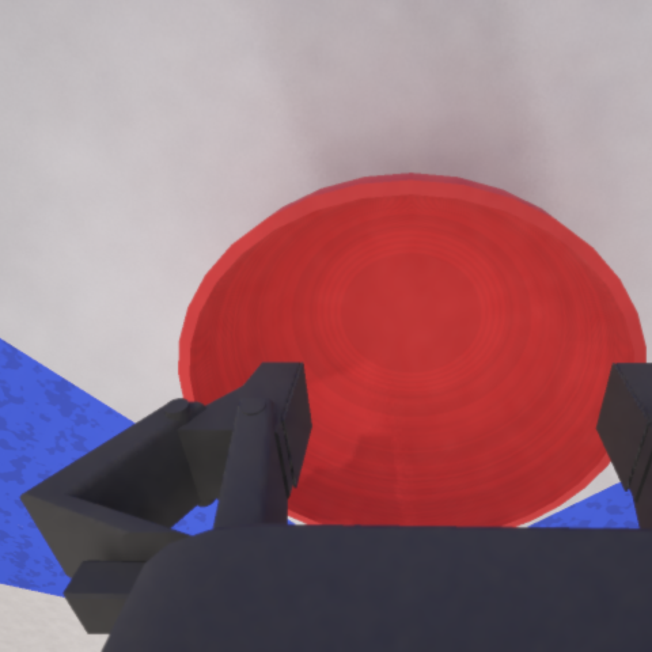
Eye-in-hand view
Straight-line range from the fingertips to the bowl at pixel column 421, row 348: 6.5 centimetres.
Depth-wise, along the approach, the surface at column 575, row 246 lies in front of the fingers by 1.0 centimetres.
Depth-wise, along the approach, the surface at column 348, row 463 lies in front of the fingers by 3.6 centimetres.
The TCP must translate sideways to align with the surface at column 348, row 463, by 3.3 centimetres to the left.
Seen from the wrist camera, the surface at column 575, row 246 sits off the gripper axis vertically, at 3.4 centimetres up.
To line up on the surface at column 348, row 463, the camera view shows the gripper should go down.
The left-right offset of the surface at column 575, row 246 with respect to the end effector is 2.5 centimetres to the right.
